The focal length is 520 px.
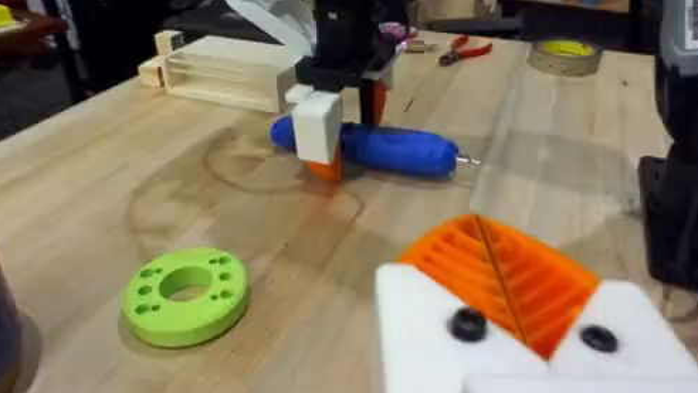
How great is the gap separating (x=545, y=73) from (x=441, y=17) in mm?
827

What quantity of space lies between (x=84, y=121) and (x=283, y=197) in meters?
0.325

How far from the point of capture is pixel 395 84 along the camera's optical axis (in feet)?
2.459

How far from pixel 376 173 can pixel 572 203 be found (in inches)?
7.65

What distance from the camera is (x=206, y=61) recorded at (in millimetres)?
703

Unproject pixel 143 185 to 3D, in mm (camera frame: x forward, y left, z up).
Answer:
(531, 210, 12)

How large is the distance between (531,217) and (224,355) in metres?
0.295

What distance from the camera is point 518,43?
897mm

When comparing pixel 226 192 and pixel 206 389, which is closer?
pixel 206 389

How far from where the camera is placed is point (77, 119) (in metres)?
0.662

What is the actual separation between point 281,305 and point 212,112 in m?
0.371

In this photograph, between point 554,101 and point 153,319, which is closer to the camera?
point 153,319

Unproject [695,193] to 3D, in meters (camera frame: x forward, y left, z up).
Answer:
(0.394, -0.266, 0.002)

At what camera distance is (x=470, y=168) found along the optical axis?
55.3 centimetres

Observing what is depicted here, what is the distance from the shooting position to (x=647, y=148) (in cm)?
58.4

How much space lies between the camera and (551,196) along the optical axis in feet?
1.656

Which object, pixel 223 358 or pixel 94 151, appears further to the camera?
pixel 94 151

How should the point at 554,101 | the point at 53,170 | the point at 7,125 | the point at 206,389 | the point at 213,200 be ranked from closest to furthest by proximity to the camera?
1. the point at 206,389
2. the point at 213,200
3. the point at 53,170
4. the point at 554,101
5. the point at 7,125

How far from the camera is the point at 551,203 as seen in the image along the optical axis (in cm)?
49.6

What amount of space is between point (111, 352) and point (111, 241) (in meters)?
0.130

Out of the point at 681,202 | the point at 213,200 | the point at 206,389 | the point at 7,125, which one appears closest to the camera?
the point at 206,389

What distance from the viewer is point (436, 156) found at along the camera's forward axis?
50.6 centimetres

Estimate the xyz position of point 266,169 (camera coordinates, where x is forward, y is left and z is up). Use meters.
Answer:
(0.555, 0.089, 0.029)
